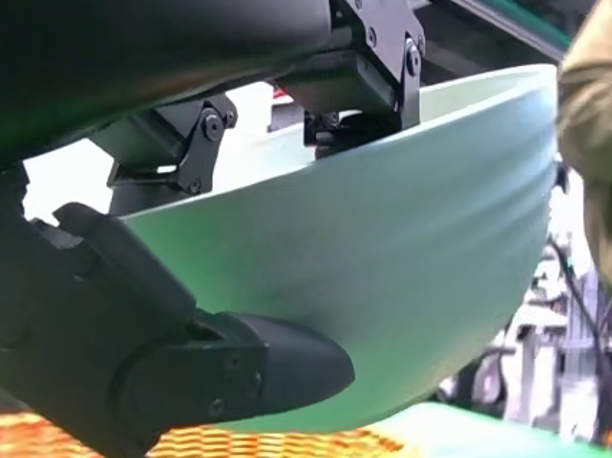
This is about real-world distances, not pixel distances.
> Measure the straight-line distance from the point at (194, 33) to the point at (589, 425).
Around 2.856 meters.
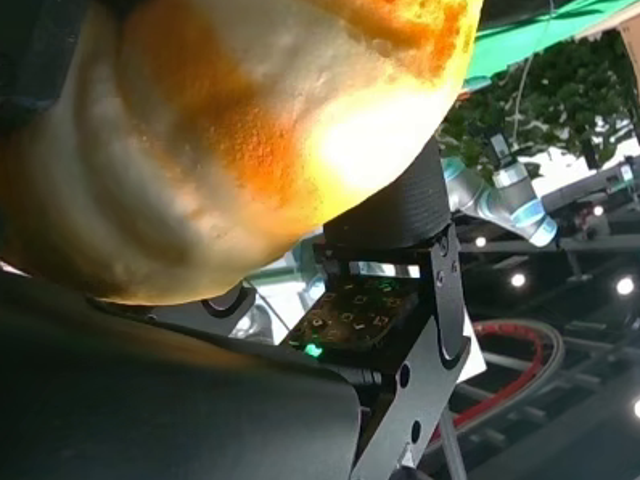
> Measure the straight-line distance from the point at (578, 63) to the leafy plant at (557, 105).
Around 0.281 meters.
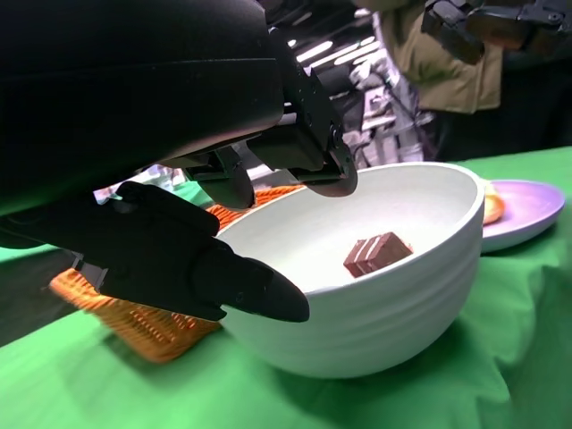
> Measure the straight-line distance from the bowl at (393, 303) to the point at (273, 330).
Around 0.062 meters.
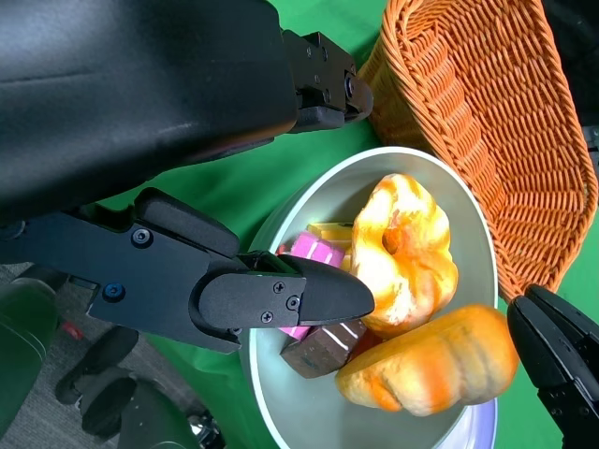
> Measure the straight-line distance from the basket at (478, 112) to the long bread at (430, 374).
Around 0.300 meters.
